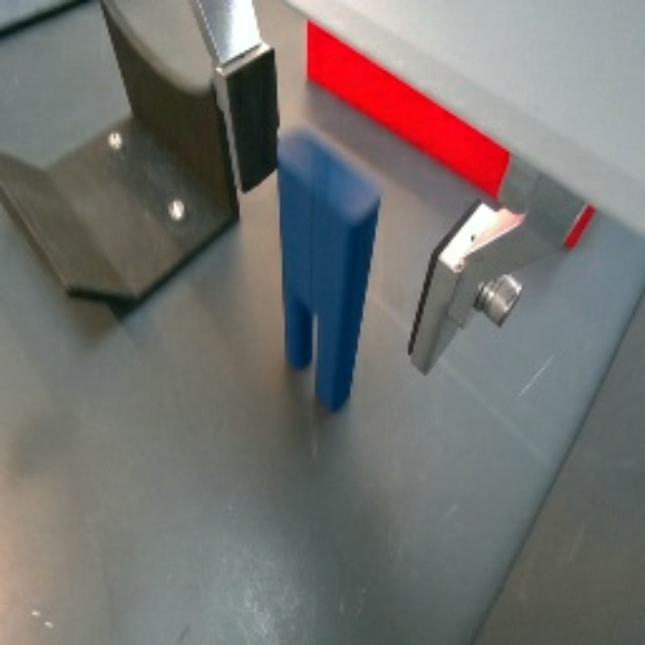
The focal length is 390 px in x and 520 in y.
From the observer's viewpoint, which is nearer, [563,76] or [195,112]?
[563,76]

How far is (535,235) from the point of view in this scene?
3.44 inches

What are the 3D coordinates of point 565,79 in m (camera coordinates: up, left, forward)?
(0.029, -0.039, 0.061)

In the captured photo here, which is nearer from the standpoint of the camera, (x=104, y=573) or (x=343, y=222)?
(x=343, y=222)

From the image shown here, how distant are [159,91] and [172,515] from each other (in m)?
0.189

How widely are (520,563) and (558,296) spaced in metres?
0.131

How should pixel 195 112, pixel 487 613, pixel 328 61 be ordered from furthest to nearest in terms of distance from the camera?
pixel 328 61
pixel 195 112
pixel 487 613

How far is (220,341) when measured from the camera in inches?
8.63

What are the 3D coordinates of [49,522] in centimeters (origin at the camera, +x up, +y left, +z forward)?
(-6.8, 12.0, 17.5)

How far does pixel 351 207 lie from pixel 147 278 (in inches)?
6.03

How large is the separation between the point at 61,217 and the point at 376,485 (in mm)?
215

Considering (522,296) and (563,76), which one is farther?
(522,296)

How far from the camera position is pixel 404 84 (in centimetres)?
27.8

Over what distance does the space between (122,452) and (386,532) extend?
129 millimetres

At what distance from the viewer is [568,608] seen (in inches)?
5.54

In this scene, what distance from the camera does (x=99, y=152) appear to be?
0.908ft

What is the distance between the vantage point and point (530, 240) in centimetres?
8.9

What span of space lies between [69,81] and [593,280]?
1.354 feet

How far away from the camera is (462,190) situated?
277 millimetres

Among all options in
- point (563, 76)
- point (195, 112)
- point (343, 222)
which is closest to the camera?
point (563, 76)

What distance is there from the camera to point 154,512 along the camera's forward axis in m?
0.178

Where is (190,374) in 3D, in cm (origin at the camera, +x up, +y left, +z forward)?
(-2.1, 6.7, 21.0)

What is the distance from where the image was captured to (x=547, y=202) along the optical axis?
82 mm
